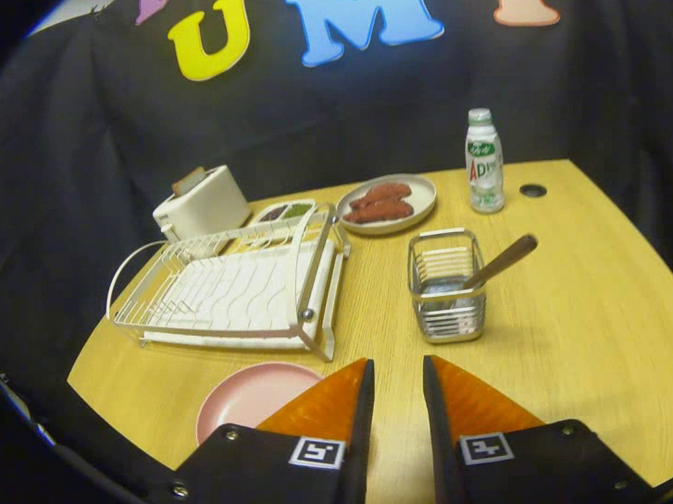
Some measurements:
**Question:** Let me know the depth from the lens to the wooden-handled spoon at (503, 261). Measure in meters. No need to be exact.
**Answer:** Roughly 0.20 meters

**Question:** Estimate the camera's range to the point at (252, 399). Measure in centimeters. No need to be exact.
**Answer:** Roughly 30 centimeters

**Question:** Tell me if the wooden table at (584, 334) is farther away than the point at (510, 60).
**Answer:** No

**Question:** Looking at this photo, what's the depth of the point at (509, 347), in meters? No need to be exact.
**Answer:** Roughly 0.25 meters

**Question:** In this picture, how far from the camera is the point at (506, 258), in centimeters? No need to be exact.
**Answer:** Roughly 19 centimeters

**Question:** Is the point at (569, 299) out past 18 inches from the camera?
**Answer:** No

